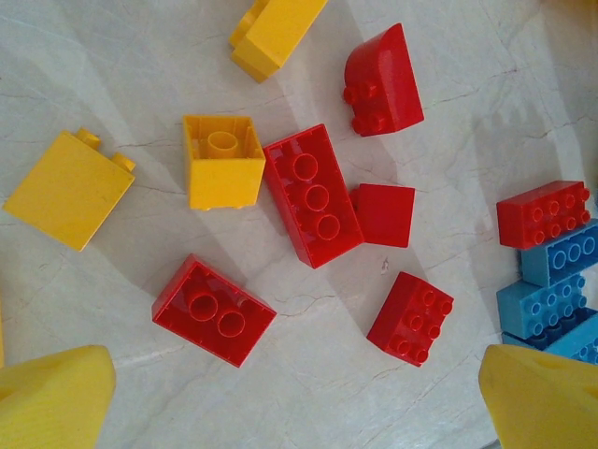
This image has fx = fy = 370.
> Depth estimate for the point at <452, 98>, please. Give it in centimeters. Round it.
~23cm
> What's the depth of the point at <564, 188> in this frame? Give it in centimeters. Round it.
~25cm
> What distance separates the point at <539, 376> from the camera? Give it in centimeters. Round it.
~7cm
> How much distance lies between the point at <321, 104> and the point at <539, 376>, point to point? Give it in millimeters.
~159mm
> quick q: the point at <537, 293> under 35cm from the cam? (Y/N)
Y
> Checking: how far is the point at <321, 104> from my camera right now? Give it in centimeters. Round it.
~20cm
